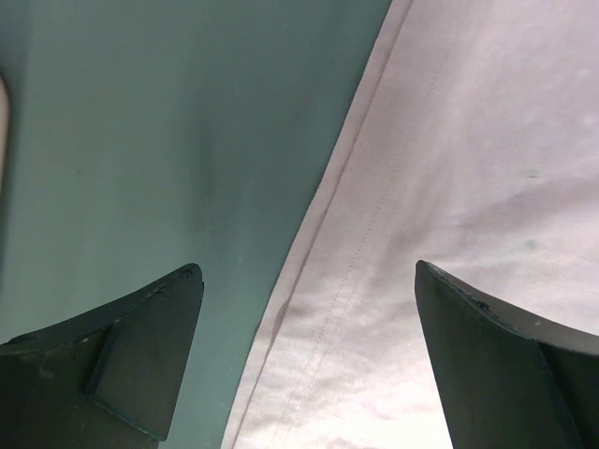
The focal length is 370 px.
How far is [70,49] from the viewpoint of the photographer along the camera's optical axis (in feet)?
0.495

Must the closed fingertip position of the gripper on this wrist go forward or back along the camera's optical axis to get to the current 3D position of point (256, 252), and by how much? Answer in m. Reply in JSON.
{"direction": "forward", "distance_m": 0.021}

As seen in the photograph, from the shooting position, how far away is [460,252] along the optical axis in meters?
0.158

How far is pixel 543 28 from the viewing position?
0.131m

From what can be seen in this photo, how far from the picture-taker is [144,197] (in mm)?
168

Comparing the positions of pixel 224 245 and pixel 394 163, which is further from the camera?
pixel 224 245

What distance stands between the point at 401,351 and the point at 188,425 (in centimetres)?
13.1

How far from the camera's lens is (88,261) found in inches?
7.16

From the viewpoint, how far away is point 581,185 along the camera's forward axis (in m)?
0.145

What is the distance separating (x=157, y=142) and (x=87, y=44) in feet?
0.156

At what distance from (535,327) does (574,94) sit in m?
0.104

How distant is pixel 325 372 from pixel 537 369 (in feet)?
0.426

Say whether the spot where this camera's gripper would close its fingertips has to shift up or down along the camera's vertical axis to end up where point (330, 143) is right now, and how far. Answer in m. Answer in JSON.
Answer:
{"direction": "up", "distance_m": 0.053}

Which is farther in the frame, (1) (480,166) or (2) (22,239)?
(2) (22,239)

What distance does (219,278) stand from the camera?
17.7 centimetres

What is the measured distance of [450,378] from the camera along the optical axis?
11.0cm

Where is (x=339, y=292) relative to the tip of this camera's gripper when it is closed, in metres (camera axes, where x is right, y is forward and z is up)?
(0.015, 0.021, -0.012)

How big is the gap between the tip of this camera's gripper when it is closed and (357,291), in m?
0.033

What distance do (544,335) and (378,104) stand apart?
0.332ft

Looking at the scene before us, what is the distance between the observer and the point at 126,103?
6.12 inches

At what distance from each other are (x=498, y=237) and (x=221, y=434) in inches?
7.18

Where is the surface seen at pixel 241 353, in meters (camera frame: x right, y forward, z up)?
(-0.033, 0.189, -0.066)

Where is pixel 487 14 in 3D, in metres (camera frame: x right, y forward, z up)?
(0.066, 0.131, 0.077)

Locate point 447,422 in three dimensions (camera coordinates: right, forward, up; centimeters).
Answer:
(4.5, 11.3, -6.2)

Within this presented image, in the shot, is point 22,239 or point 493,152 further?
point 22,239
